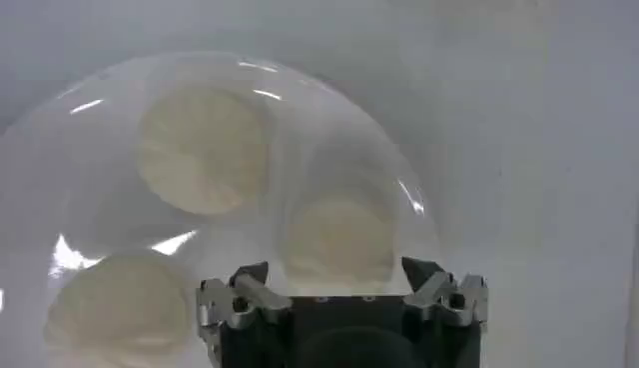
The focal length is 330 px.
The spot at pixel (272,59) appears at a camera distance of 0.235 metres.
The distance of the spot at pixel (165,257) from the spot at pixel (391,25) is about 0.238 metres.
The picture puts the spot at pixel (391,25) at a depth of 0.251 metres.
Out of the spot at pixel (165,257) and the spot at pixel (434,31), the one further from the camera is the spot at pixel (434,31).
